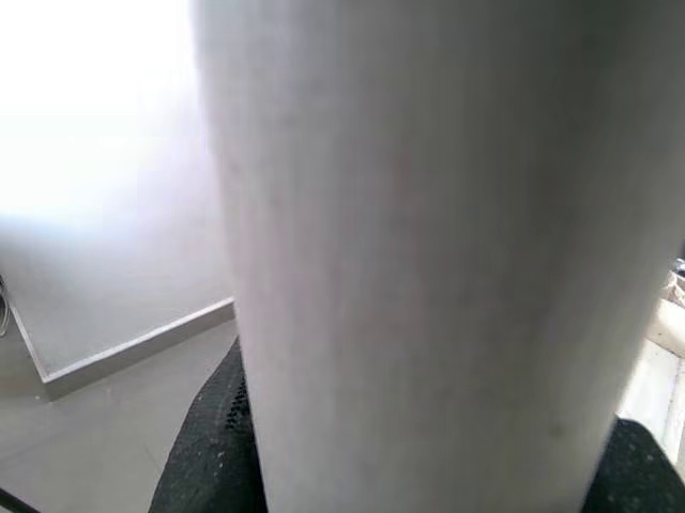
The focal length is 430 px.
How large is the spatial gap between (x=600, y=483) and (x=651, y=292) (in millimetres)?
30

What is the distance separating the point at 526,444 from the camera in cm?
6.0

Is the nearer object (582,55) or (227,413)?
(582,55)

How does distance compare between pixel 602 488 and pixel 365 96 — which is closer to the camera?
pixel 365 96

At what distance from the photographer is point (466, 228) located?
0.046 m

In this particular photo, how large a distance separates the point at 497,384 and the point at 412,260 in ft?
0.068

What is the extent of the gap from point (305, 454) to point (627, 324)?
0.047m

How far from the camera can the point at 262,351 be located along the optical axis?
0.059 m

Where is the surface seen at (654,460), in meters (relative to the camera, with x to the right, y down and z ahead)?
(0.045, 0.031, 0.065)

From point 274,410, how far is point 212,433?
0.034ft

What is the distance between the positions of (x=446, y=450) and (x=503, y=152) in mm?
40

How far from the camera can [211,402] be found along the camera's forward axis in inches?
2.67

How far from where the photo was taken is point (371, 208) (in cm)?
4.6

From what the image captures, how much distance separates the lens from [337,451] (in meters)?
0.060

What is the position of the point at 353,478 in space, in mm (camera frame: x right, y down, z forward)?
(1, 32, 62)

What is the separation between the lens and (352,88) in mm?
42

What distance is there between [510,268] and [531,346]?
1.2cm

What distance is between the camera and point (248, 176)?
5.0 cm

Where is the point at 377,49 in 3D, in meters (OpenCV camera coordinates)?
(0.003, -0.019, 0.041)

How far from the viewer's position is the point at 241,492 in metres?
0.062
